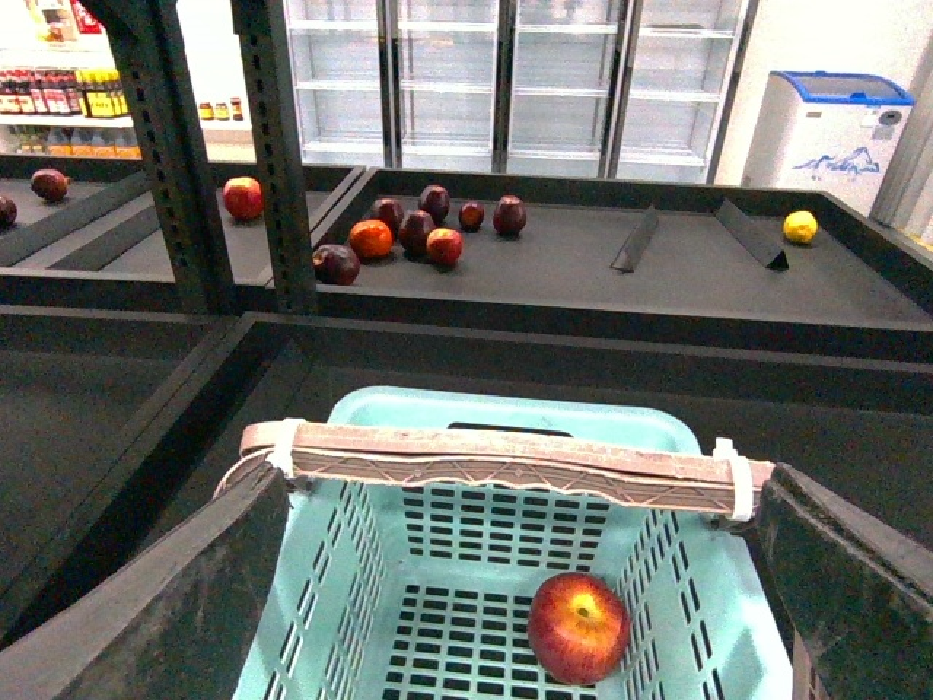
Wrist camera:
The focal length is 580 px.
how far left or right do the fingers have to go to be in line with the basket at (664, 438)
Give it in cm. 14.4 cm right, roughly.
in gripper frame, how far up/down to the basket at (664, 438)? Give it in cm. It's 20.9 cm down.
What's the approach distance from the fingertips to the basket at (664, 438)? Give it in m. The basket at (664, 438): 0.278 m.
